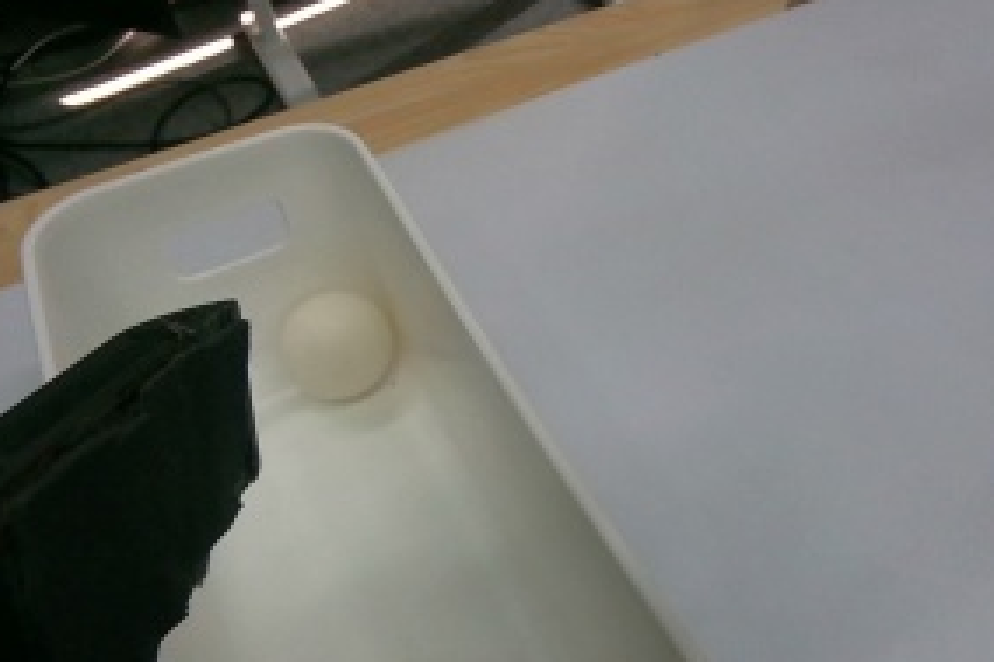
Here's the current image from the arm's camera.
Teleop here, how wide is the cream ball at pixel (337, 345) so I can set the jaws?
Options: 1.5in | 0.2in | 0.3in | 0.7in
1.5in
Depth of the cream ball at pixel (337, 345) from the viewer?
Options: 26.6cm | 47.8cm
26.6cm
